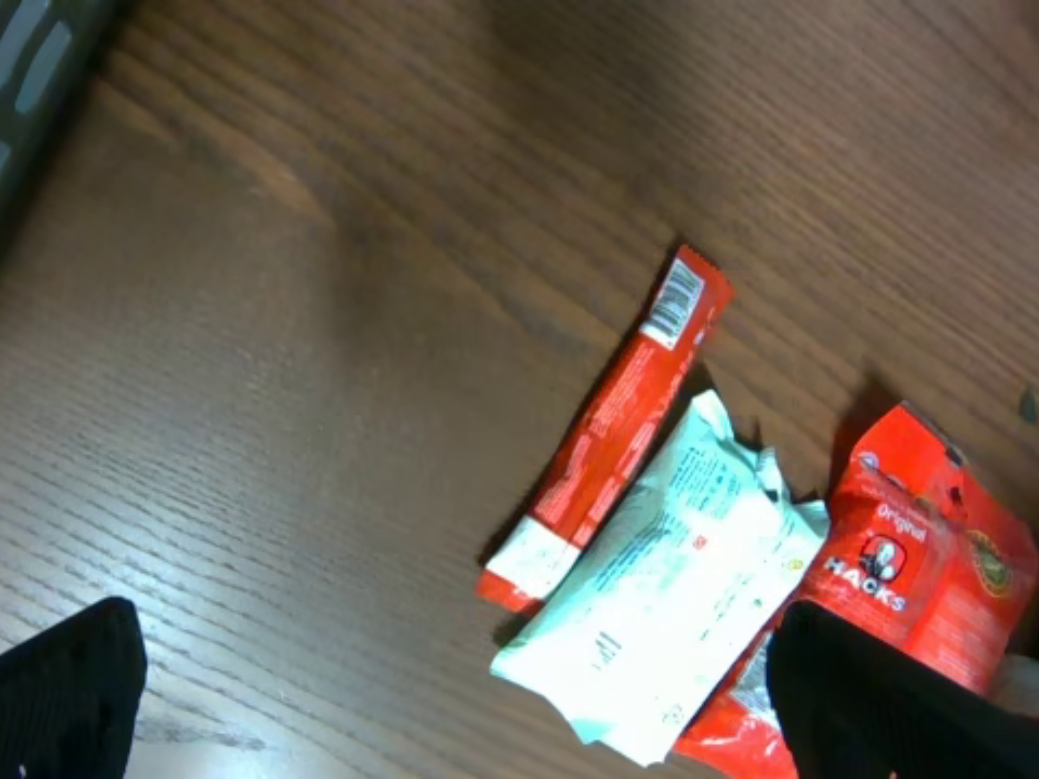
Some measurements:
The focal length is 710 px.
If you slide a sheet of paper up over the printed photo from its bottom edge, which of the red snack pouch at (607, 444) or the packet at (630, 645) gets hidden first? the packet
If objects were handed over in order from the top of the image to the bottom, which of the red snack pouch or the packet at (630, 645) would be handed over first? the red snack pouch
